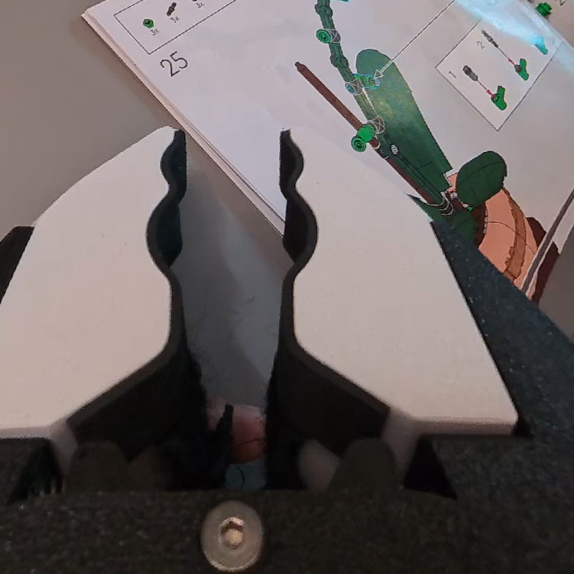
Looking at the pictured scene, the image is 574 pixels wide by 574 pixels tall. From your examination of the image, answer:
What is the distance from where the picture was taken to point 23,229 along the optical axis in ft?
0.294

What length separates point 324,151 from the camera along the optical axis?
112mm

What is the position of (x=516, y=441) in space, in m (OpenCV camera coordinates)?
(0.026, 0.016, 0.070)

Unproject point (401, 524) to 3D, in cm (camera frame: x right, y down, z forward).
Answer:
(1.0, 2.1, 5.8)

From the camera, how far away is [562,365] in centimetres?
7.7

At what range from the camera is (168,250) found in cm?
10.3

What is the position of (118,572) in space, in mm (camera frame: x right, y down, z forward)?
(-16, 24, 53)

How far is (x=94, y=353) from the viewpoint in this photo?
0.073 meters

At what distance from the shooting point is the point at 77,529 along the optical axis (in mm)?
55

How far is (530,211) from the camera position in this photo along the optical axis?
0.218m

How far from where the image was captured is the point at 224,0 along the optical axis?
0.172 metres

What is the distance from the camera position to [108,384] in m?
0.070
